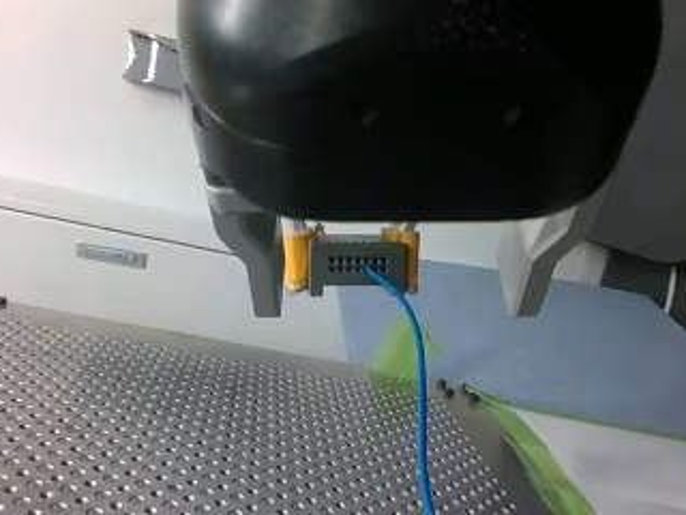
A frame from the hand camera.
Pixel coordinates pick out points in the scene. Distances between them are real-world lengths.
distance pixel (322, 271) to pixel (354, 488): 23.7 centimeters.
pixel (114, 149) depth from viewpoint: 131.3 centimeters.
sensor-to-pixel (382, 408) distance: 64.3 centimeters.
pixel (123, 202) distance from lens: 131.2 centimeters.
